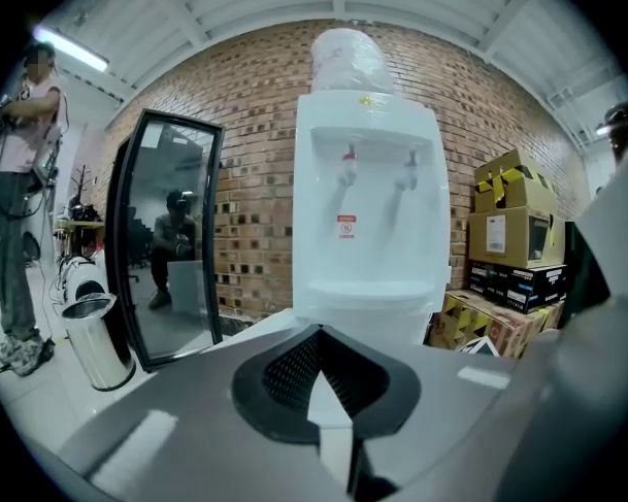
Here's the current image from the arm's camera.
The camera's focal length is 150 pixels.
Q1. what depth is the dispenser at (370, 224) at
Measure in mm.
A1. 276 mm

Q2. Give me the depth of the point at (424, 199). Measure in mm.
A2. 262 mm

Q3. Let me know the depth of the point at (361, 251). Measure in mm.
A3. 280 mm

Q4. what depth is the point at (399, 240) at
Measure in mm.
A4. 274 mm

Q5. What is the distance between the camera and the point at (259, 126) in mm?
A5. 650 mm

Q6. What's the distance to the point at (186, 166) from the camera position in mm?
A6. 470 mm

